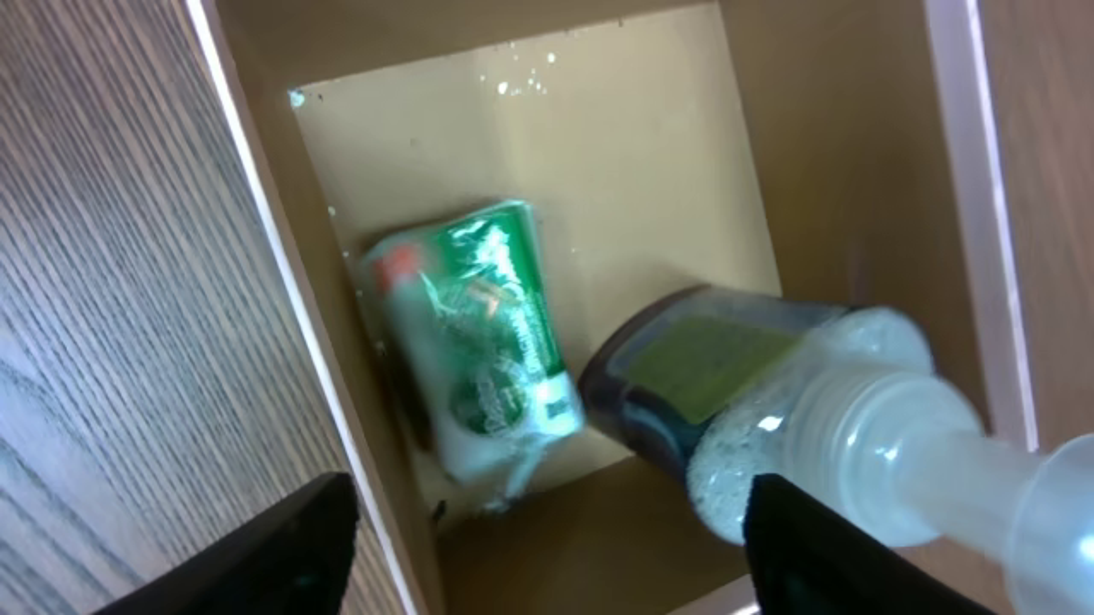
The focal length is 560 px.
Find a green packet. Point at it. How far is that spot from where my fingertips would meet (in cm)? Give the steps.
Where the fingertips would meet: at (540, 509), depth ≈ 9.5 cm
Green packet: at (450, 272), depth ≈ 19.3 cm
Forward = object depth − fingertip depth = 19.3 − 9.5 = 9.8 cm
Right of the fingertips ≈ -3.2 cm
Down from the fingertips ≈ -4.6 cm
Total distance = √(forward² + right² + down²) = √(9.8² + (-3.2)² + (-4.6)²) = 11.3 cm
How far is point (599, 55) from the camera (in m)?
0.230
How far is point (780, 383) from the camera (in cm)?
14.6
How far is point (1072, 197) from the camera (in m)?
0.305
